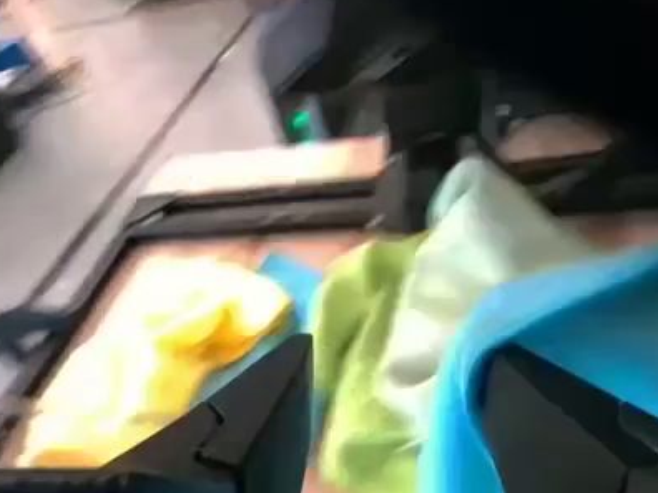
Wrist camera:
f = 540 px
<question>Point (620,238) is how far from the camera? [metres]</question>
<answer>roughly 0.480 m</answer>
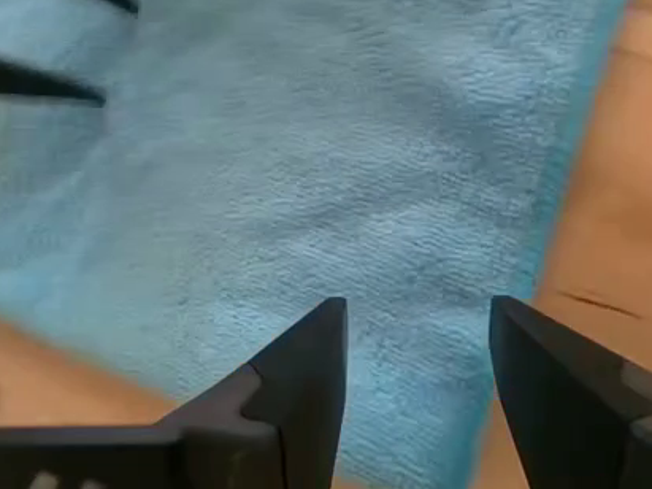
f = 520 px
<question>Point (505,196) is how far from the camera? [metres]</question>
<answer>roughly 0.126 m</answer>
